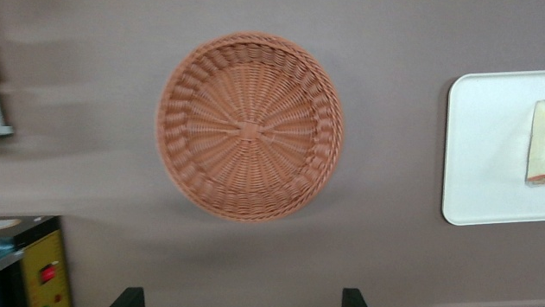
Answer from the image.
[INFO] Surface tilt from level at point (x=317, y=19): 0 degrees
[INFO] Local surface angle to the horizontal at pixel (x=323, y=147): 51 degrees
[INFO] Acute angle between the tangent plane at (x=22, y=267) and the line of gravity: 2 degrees
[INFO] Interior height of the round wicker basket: 4.8 centimetres
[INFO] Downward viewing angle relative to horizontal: 84 degrees
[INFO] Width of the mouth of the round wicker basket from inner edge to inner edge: 27.3 centimetres
